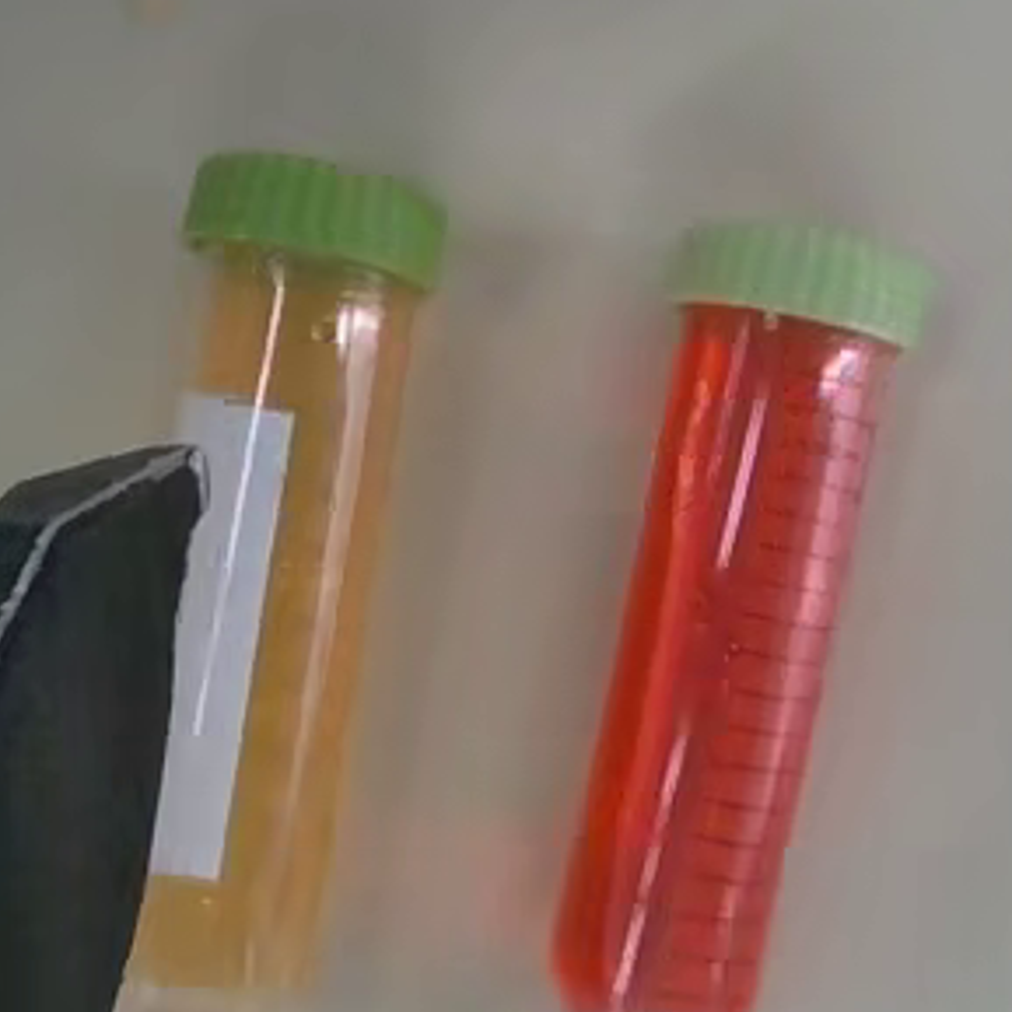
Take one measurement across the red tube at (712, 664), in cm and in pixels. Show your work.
Actual size ≈ 2.9 cm
Opposite edges: (616, 641), (820, 690)
Apparent size = √((820 - 616)² + (690 - 641)²) = 210 px
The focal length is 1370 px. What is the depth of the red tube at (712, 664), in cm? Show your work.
Depth = focal length × actual size / apparent size = 1370 × 2.9 / 210 = 18.9 cm
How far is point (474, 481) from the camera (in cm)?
19.9
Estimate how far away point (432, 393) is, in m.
0.20
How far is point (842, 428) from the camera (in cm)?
18.5
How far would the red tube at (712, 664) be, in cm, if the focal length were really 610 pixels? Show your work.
Depth = focal length × actual size / apparent size = 610 × 2.9 / 210 = 8.4 cm
